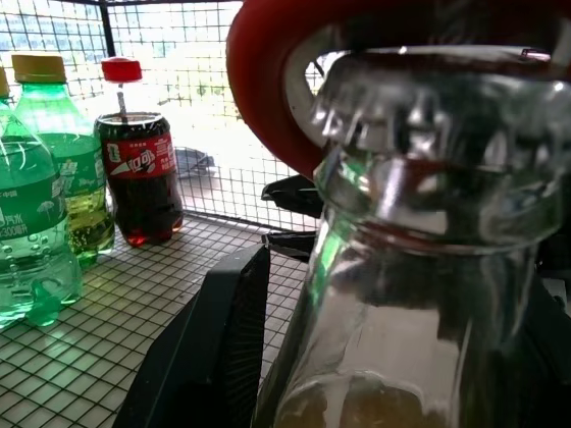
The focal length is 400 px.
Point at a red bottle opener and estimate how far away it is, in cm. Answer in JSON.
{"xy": [284, 29], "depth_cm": 5.7}
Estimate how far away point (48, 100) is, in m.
0.28
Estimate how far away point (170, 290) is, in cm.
30.7
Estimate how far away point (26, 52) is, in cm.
27.2
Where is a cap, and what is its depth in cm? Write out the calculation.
Location: (33, 67)
Opposite edges: (38, 53), (38, 82)
Apparent size = 82 − 53 = 29 px
True size ≈ 1.9 cm
Distance from the camera = focal length × true size / apparent size = 400 × 1.9 / 29 = 26.2 cm
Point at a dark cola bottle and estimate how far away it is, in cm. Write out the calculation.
Location: (133, 131)
Opposite edges: (116, 57), (158, 242)
Apparent size = √((158 − 116)² + (242 − 57)²) = 190 px
True size ≈ 15.9 cm
Distance from the camera = focal length × true size / apparent size = 400 × 15.9 / 190 = 33.5 cm
